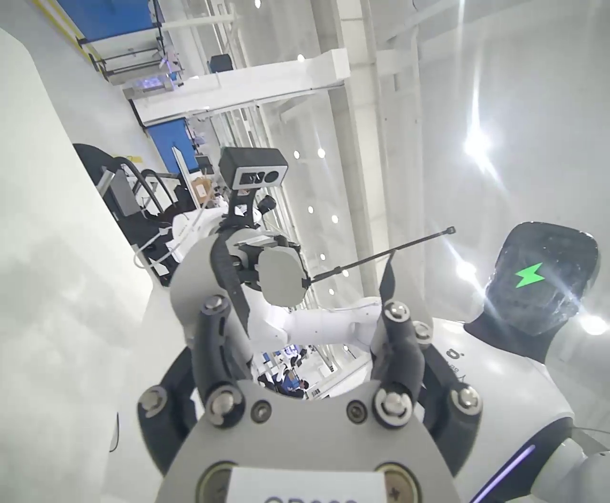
Question: Determine whether point (241, 351) is positioned at a distance of less than 0.05 meters from the camera.
Answer: No

Question: Please tell me the depth of point (112, 20) as seen from the camera. Measure in m. No need to be exact.
Answer: 2.4 meters

Question: Distance from camera: which is greater, point (457, 408) or point (116, 104)?
Answer: Point (116, 104)

Question: how far behind point (515, 239), depth-wise, is point (485, 261)? Measure in m. No need to be exact.
Answer: 2.9 meters

Question: Is point (217, 16) less than 2.5 meters from the camera?
Answer: No

